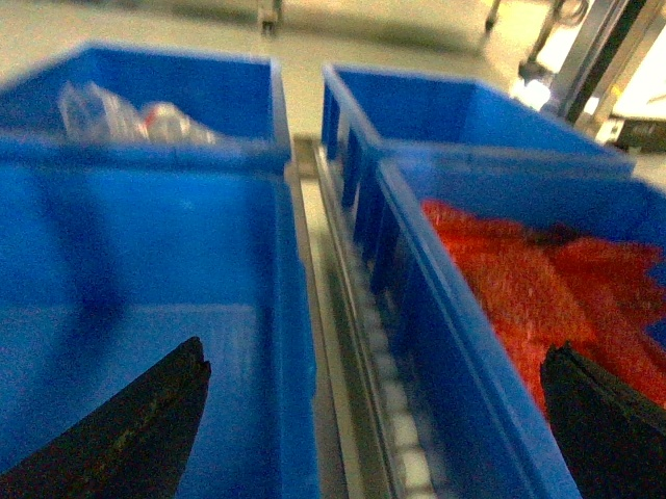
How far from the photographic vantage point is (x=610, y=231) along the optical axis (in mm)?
554

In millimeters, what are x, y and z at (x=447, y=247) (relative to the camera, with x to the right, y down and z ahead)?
(112, -10, 436)

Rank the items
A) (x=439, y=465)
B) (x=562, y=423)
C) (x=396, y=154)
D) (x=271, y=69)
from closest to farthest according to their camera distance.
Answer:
1. (x=562, y=423)
2. (x=439, y=465)
3. (x=396, y=154)
4. (x=271, y=69)

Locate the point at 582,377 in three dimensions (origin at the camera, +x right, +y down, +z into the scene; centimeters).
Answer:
(5.1, 2.5, 8.7)

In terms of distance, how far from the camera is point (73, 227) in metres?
0.374

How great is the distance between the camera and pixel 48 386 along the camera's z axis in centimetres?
35.9

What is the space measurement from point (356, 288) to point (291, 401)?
0.337 meters

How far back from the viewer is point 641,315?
430 mm

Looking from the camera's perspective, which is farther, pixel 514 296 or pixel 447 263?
pixel 514 296

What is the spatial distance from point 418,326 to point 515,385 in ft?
0.559

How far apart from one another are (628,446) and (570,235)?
540 millimetres

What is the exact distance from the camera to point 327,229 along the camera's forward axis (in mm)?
726

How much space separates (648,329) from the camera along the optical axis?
420 mm

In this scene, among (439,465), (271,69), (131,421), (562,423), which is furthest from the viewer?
(271,69)

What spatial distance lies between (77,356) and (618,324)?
509 mm

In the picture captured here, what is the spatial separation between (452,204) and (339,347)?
21.6 centimetres

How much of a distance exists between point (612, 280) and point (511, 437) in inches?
13.08

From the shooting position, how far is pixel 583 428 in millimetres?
85

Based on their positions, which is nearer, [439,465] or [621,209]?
[439,465]

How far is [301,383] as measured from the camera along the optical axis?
0.209 meters

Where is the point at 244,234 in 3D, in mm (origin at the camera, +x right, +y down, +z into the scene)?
(-93, -22, 400)

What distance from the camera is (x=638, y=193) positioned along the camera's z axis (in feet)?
1.734

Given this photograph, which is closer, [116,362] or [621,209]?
[116,362]
